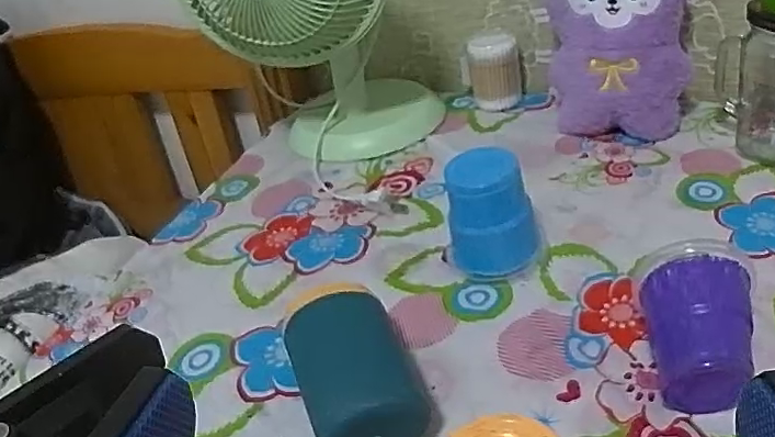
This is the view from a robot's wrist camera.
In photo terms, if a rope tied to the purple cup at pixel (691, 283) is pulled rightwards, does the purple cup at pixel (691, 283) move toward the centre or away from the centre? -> away from the centre
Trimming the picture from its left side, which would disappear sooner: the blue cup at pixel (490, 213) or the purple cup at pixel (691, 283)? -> the blue cup
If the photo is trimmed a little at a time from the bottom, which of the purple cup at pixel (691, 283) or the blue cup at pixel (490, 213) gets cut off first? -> the purple cup
